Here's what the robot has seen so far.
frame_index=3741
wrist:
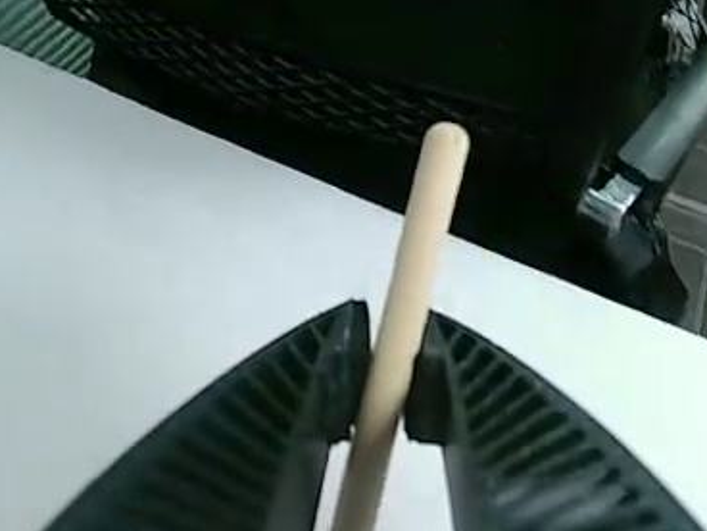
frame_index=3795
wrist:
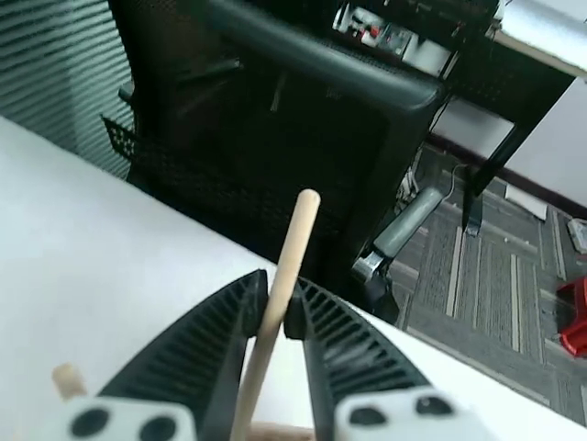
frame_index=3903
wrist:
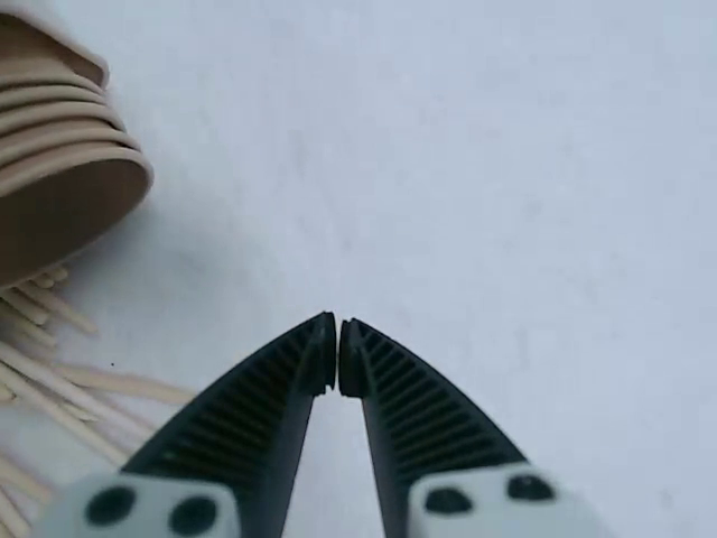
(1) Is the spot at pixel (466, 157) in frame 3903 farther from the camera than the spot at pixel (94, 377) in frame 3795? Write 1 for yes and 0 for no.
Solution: 0
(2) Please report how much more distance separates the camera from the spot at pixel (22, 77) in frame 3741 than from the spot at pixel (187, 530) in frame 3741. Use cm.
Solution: 34.8 centimeters.
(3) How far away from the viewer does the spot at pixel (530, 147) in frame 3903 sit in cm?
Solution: 19.8 centimeters.
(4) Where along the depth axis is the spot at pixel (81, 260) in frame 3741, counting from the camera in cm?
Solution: 38.9 centimeters.
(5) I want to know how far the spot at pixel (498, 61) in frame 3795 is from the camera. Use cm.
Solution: 139.8 centimeters.
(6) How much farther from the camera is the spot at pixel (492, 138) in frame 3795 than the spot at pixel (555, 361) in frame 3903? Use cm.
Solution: 161.4 centimeters.
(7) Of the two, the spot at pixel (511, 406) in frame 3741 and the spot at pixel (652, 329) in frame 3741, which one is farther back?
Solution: The spot at pixel (652, 329) in frame 3741.
